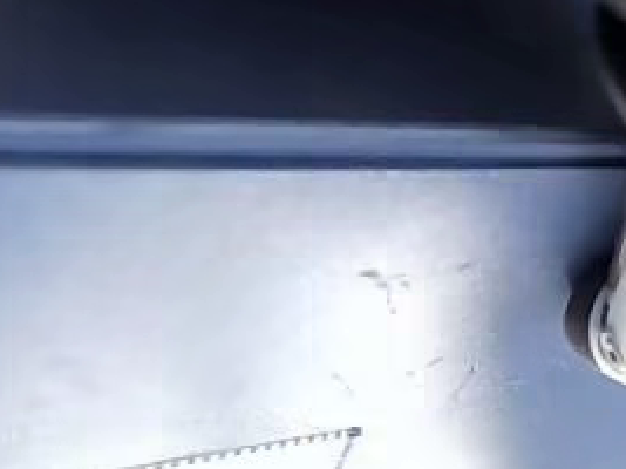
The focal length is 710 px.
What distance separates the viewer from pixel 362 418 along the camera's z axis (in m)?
0.108

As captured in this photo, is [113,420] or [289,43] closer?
[289,43]

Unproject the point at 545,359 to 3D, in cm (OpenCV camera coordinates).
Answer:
(3.5, 1.9, 10.2)

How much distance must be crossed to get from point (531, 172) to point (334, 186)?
21mm

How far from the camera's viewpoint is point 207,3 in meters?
0.075

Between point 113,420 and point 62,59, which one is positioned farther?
point 113,420

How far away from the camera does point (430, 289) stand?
0.085m

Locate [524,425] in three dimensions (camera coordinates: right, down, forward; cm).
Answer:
(3.7, 3.4, 11.9)

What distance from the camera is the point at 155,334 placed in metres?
0.086

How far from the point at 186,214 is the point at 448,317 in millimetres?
36

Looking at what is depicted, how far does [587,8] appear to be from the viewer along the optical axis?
0.085m

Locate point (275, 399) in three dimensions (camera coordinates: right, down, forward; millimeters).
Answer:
(-5, 22, 100)

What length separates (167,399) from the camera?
0.097 metres

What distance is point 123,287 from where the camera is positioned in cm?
7.9

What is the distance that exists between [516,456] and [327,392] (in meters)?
0.049

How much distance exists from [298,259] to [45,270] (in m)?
0.024

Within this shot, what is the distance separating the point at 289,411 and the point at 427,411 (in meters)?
0.022

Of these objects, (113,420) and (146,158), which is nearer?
(146,158)

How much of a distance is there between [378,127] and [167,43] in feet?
0.068

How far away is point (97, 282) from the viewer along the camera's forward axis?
78mm

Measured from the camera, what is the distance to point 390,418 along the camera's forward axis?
0.109 meters
